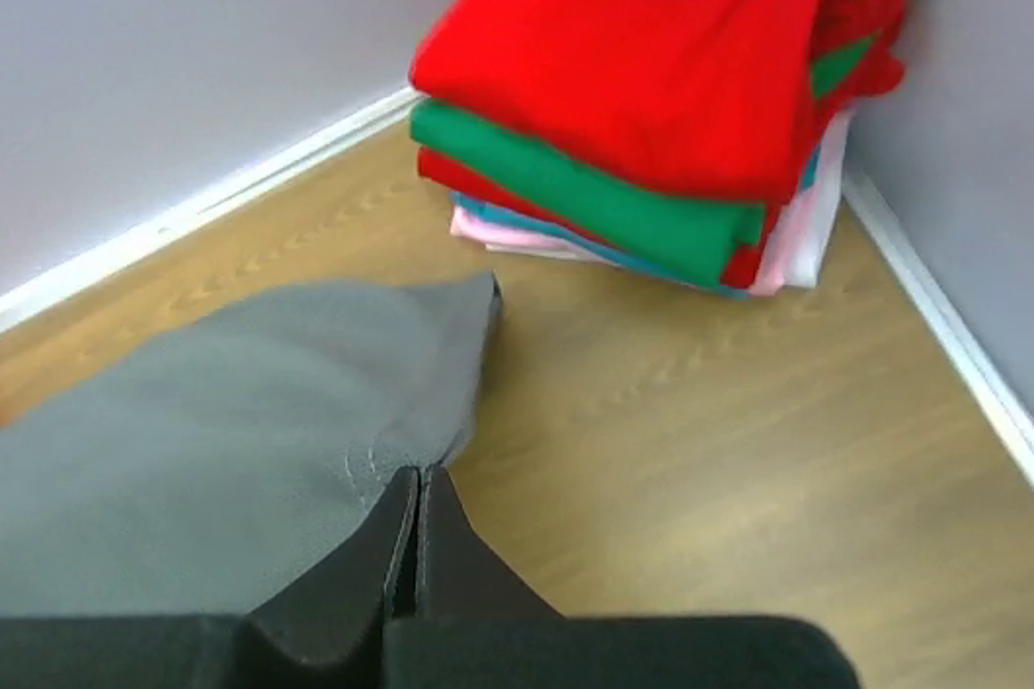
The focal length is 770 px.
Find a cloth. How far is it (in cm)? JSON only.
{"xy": [652, 38], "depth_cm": 41.4}
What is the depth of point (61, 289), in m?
0.703
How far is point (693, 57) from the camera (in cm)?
39.4
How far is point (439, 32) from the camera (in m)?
0.490
